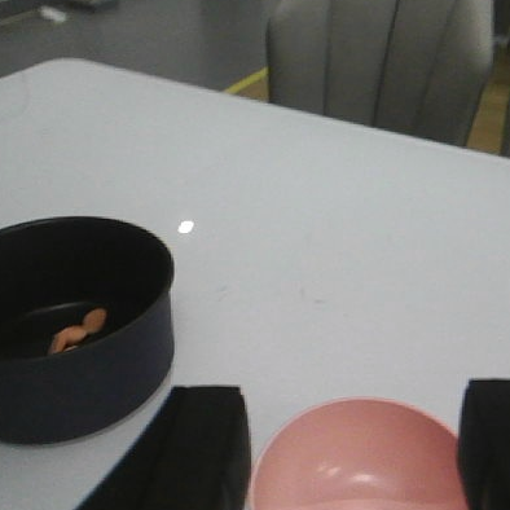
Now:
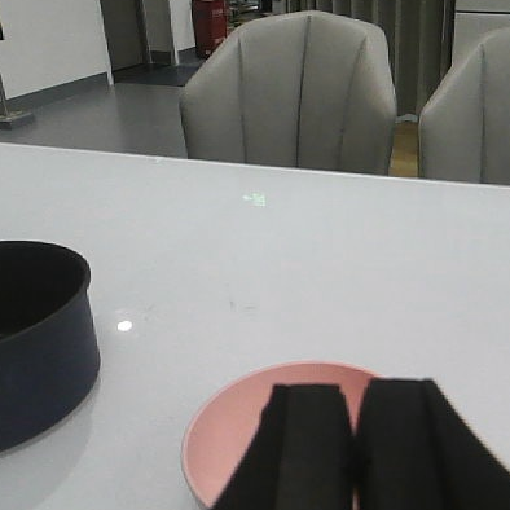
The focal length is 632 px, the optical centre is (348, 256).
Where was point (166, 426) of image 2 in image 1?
hidden
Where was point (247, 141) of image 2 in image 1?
[330, 74]
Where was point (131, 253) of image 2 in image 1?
[208, 216]
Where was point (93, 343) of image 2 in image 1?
[169, 335]
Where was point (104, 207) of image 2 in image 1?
[184, 155]
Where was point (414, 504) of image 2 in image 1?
on the gripper
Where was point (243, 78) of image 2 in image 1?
[333, 5]
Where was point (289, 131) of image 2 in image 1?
[374, 67]
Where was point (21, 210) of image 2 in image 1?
[105, 149]
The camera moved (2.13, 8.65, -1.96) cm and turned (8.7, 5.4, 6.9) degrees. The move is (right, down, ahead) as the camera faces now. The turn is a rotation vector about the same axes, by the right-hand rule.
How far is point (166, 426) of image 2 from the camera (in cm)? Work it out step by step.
In image 1: hidden, so can't triangulate
Depth by eye ≈ 44.5 cm
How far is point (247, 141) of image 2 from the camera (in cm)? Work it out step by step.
In image 1: (330, 74)
Lens distortion: small
Without the rotation = (330, 74) rotated by (-8.7, -5.4, -6.9) degrees = (256, 180)
Shift in y = 180 − 141 = 39 px
Pixels from centre = 180 − 256 = -76 px
Depth = (focal length × move down − pixels from centre × move ahead) ÷ shift = (632 × 8.65 − (-76) × (-1.96)) ÷ 39 = (5466.8 − 148.96) ÷ 39 = 5317.84 ÷ 39 = 136.4 cm
